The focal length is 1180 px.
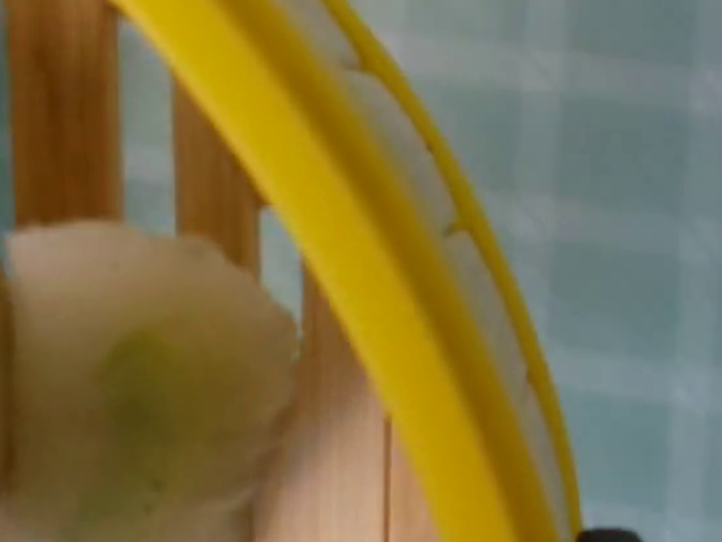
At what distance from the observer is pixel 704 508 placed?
12.65 inches

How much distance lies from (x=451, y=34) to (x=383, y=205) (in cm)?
27.2

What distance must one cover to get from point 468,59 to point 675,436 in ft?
0.400

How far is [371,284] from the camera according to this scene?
2.97 inches

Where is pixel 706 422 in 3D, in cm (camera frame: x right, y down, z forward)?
(9.6, 4.2, 32.2)

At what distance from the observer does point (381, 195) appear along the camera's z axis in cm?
7.6

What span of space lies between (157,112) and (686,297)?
0.518ft

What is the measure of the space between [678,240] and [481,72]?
0.074 metres

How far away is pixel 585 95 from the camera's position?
1.085 ft

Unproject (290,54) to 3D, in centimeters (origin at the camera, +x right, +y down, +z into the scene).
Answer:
(-0.4, -1.4, 7.6)

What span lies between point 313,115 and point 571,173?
264 millimetres

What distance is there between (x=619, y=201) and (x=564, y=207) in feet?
0.051

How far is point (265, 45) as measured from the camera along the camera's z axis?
0.246 feet

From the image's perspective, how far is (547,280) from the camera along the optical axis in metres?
0.332

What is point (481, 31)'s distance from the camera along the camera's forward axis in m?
0.337

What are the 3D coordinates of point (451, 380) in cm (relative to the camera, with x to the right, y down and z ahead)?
(0.6, 0.7, 7.7)

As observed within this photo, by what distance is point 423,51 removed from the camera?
340 mm

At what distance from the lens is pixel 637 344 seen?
326 mm
